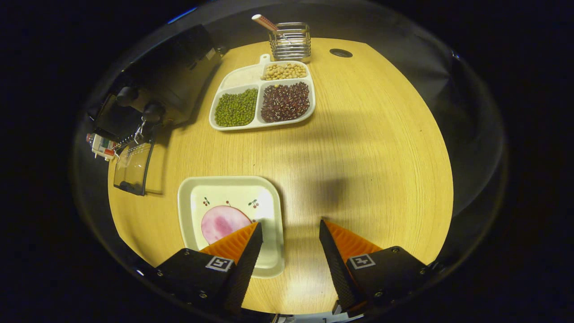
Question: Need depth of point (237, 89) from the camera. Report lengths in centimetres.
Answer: 19.7 cm.

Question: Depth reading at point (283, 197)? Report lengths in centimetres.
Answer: 16.2 cm.

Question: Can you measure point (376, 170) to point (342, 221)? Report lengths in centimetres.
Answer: 8.3 cm.

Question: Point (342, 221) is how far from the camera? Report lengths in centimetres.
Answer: 14.7 cm.

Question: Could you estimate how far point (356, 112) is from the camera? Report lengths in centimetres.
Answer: 17.9 cm.

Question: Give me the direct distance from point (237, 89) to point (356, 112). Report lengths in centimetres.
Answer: 19.2 cm.

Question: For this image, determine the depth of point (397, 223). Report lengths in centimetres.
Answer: 13.4 cm.

